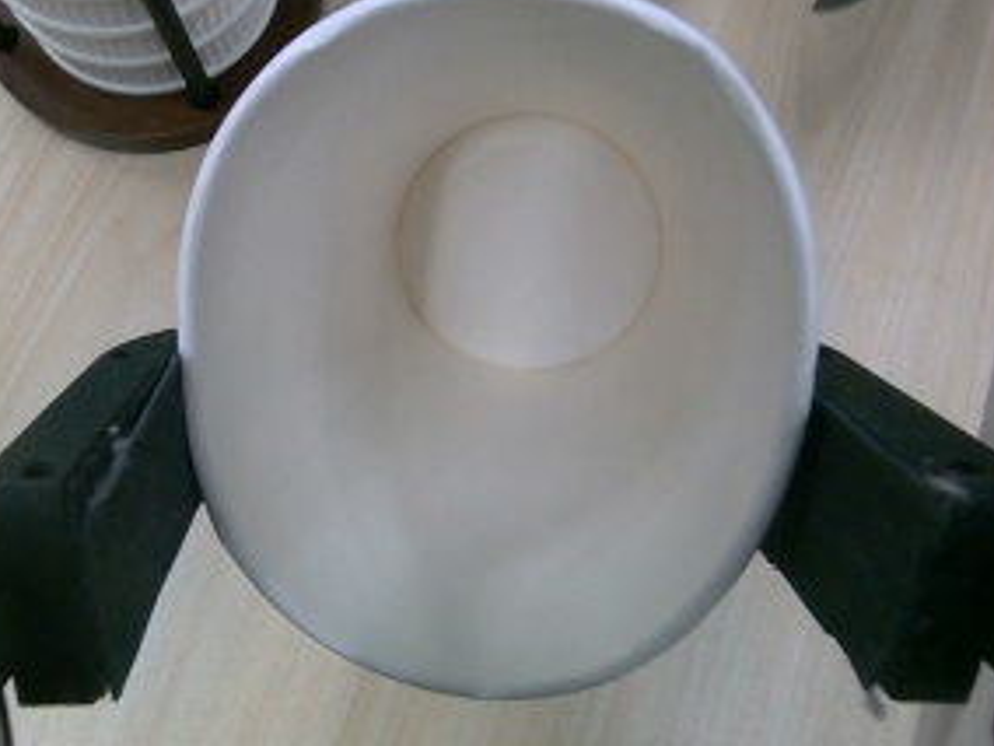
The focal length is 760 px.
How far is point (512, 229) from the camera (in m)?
0.125
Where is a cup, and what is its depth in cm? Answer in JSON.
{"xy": [498, 327], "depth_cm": 13.2}
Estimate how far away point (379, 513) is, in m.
0.097
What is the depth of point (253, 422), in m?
0.093
